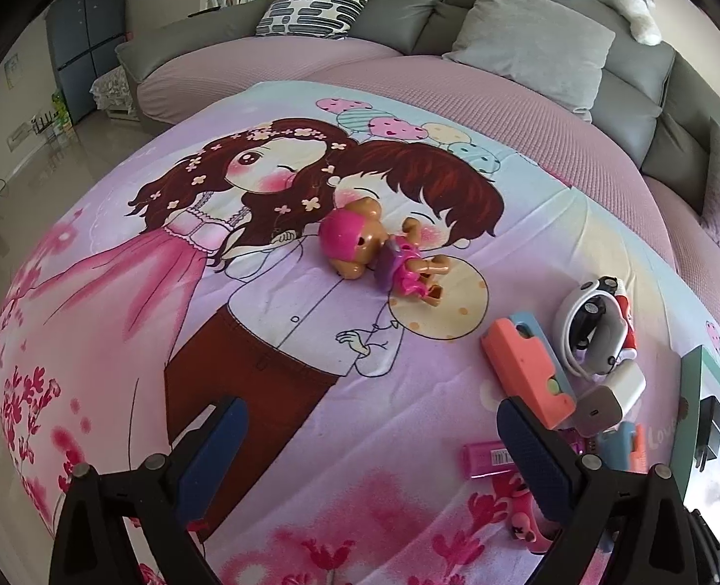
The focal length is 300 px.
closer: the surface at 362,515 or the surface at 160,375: surface at 362,515
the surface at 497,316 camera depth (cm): 18
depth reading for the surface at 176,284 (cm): 17
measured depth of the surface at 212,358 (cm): 15
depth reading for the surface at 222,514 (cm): 10
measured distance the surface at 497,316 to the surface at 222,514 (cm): 19
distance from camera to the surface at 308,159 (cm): 24
